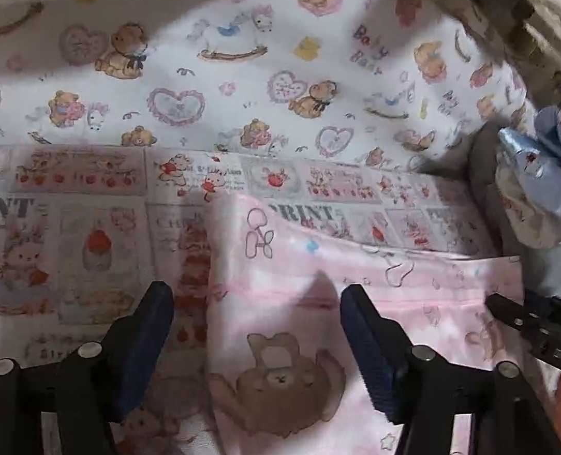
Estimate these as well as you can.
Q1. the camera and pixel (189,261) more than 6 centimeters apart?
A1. yes

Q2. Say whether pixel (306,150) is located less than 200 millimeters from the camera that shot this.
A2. no

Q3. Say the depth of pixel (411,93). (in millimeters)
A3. ~222 millimeters

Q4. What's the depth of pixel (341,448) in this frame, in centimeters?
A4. ~11.2 centimeters

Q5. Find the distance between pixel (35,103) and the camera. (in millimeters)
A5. ~132 millimeters

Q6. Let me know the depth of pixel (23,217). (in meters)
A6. ~0.109 meters

